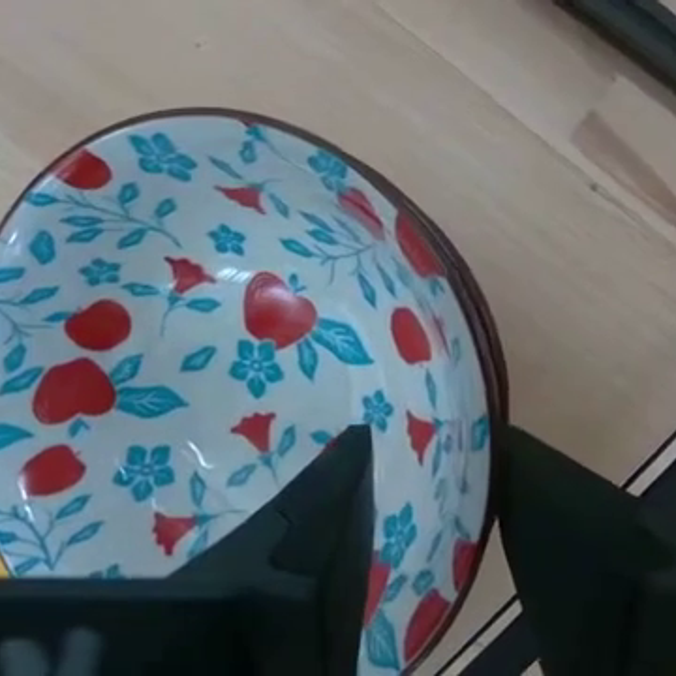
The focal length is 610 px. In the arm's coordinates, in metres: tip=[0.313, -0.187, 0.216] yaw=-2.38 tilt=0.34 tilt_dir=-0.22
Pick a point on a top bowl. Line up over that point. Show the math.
Top bowl: pixel (222, 376)
Going straight down, the gripper lands at: (439, 431)
Offset right in the picture: about -0.058 m
Offset up in the picture: about 0.007 m
Picture right, in the arm's axes = (cos(yaw), sin(yaw)) = (cos(-2.38), sin(-2.38)) = (-0.724, -0.690)
Picture up, in the arm's axes = (-sin(yaw), cos(yaw)) = (0.690, -0.724)
Move = offset right * picture right + offset up * picture up = -0.058 * (-0.724, -0.690) + 0.007 * (0.690, -0.724) = (0.047, 0.035) m
New position = tip + move = (0.313, -0.187) + (0.047, 0.035) = (0.360, -0.152) m
Length of the move = sqrt(0.047^2 + 0.035^2) = 0.059 m
Lined up before moving (within 0.02 m)? 0.059 >= 0.02, so no
